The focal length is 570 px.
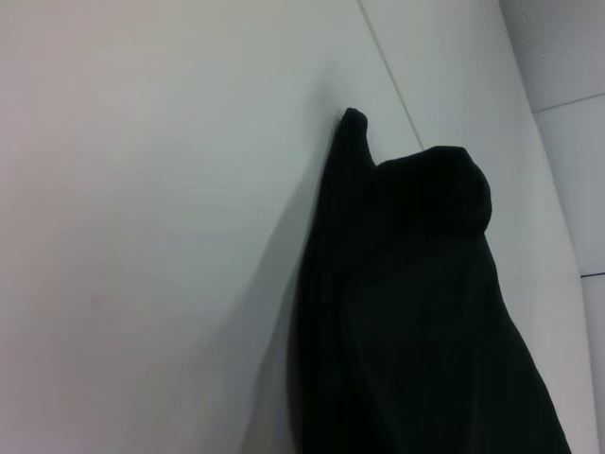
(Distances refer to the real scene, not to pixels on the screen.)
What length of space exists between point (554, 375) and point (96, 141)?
663mm

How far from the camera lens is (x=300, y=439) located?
198mm

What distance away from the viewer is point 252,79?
21.4cm

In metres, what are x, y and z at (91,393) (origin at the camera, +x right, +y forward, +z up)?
(-0.045, 0.128, -0.036)

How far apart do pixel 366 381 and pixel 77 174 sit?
5.60 inches

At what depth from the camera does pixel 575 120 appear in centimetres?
95.7

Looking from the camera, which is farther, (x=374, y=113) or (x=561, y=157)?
(x=561, y=157)

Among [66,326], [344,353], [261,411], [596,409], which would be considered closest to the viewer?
[66,326]

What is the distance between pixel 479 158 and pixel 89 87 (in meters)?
0.46

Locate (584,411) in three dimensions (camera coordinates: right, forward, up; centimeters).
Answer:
(41.8, 84.2, -26.4)

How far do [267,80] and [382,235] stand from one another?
0.09 metres

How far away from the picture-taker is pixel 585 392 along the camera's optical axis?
89.0cm

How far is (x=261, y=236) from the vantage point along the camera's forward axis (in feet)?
0.66

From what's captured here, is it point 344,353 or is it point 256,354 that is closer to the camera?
point 256,354

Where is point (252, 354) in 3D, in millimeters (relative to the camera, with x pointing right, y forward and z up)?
(-14, 183, -39)

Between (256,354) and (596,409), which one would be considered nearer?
(256,354)

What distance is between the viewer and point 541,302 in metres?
0.69

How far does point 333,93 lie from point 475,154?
0.963ft

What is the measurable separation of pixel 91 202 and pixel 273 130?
0.10 m

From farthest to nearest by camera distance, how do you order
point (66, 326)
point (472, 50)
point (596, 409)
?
point (596, 409) > point (472, 50) > point (66, 326)

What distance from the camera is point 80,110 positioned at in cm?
14.0

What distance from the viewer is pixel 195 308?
16.3cm

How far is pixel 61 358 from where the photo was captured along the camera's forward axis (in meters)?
0.12
